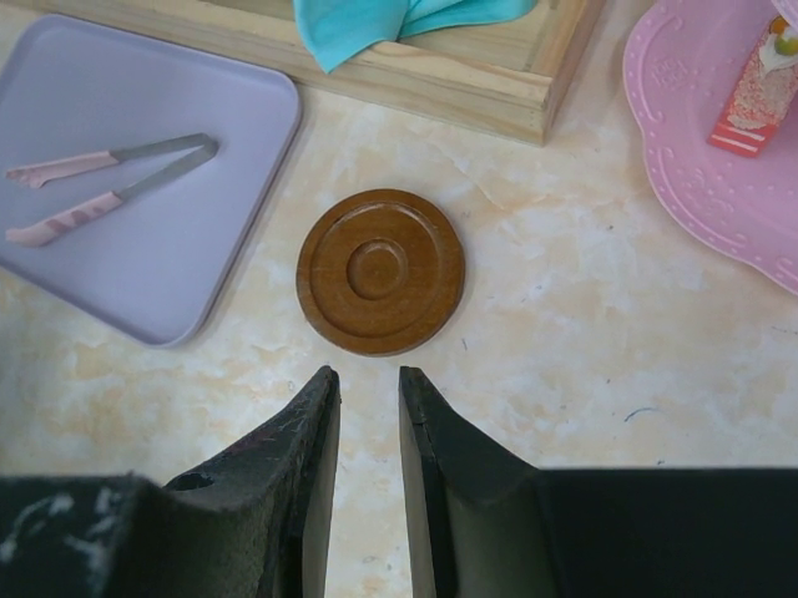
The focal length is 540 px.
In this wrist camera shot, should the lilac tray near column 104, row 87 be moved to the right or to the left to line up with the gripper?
right
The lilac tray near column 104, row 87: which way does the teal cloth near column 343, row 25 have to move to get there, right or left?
left
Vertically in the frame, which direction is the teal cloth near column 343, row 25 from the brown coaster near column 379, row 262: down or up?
up
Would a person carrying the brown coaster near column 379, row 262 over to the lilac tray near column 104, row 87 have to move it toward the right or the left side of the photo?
left
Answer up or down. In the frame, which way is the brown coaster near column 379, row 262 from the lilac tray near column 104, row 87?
down
